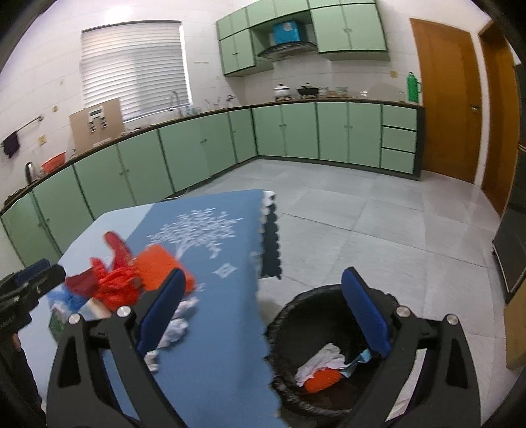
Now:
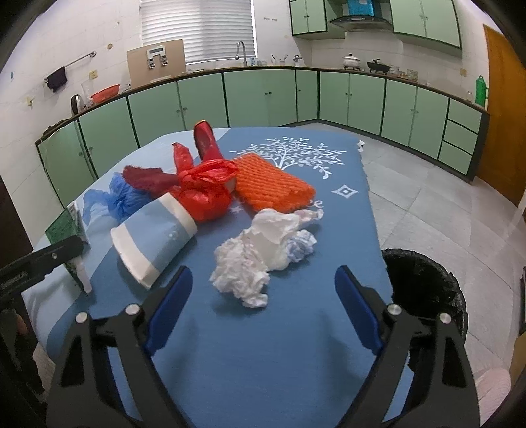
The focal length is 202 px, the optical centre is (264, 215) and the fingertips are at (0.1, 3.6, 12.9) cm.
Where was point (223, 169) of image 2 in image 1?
[123, 276]
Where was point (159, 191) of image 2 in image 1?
[89, 295]
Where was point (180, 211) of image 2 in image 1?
[101, 311]
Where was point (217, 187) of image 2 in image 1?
[124, 289]
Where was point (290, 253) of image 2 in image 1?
[167, 336]
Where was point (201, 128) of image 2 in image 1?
[107, 236]
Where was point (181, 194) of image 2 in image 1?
[103, 296]
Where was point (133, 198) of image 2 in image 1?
[78, 298]
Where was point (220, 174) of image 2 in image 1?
[121, 281]
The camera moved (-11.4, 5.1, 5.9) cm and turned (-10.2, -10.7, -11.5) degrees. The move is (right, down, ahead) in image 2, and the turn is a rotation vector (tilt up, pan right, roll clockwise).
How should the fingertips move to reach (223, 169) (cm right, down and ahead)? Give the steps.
In image 1: (123, 276)
Lens distortion: too large to triangulate
Depth by eye ≈ 19.4 cm
Right of the camera ≈ -4.0 cm
Down from the camera ≈ -4.6 cm
From the fingertips = (right, down, depth) - fingertips = (-4.0, -4.6, 19.4) - (0.1, 3.6, 12.9) = (-4.1, -8.2, 6.5) cm
Between the fingers? no
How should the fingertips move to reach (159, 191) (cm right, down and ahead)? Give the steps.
In image 1: (89, 295)
Lens distortion: too large to triangulate
Depth by eye ≈ 18.6 cm
Right of the camera ≈ -10.7 cm
Down from the camera ≈ -2.4 cm
From the fingertips = (right, down, depth) - fingertips = (-10.7, -2.4, 18.6) - (0.1, 3.6, 12.9) = (-10.8, -6.0, 5.7) cm
Between the fingers? no
